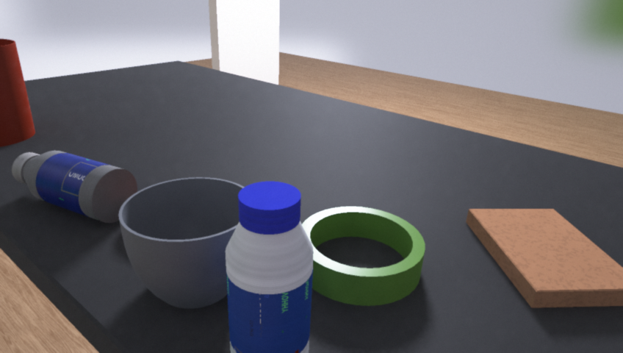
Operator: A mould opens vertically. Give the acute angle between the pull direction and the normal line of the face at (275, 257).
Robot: 65°
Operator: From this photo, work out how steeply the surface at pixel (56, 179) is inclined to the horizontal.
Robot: 57°
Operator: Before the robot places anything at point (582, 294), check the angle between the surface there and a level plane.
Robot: 88°
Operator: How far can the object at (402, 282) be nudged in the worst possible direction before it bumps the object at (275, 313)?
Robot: 37 millimeters
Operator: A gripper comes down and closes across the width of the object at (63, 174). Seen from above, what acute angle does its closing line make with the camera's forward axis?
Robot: 26°
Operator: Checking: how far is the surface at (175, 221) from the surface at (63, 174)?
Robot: 119 millimeters
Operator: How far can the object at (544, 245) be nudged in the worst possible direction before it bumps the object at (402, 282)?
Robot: 63 millimeters
